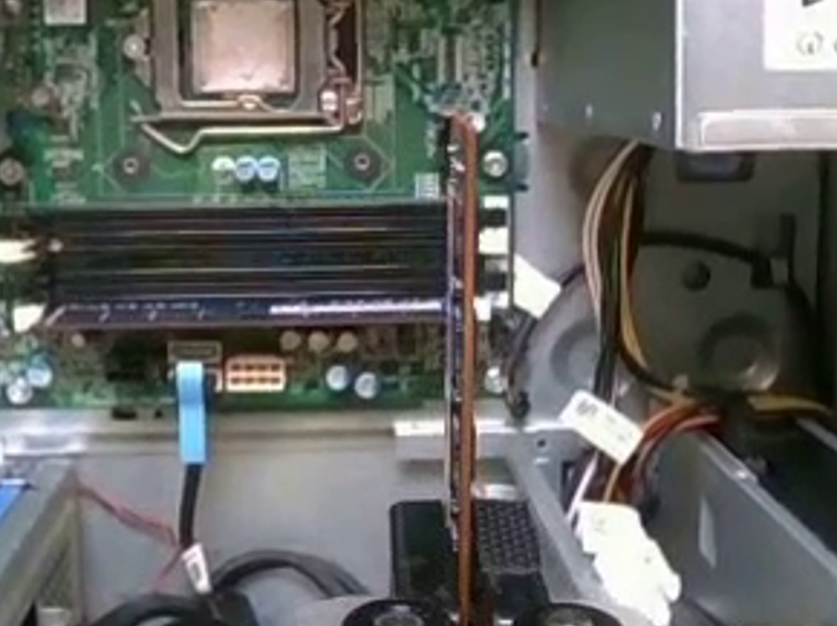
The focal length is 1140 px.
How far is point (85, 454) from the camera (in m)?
0.394
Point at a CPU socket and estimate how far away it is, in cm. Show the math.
Pixel: (258, 53)
Edge pixels: (139, 55), (359, 48)
Size in pixels = √((359 - 139)² + (55 - 48)²) = 220 px
Physical size ≈ 7.0 cm
Distance = focal length × physical size / size in pixels = 1140 × 7.0 / 220 = 36.3 cm
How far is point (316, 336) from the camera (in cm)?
36.5
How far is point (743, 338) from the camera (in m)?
0.394
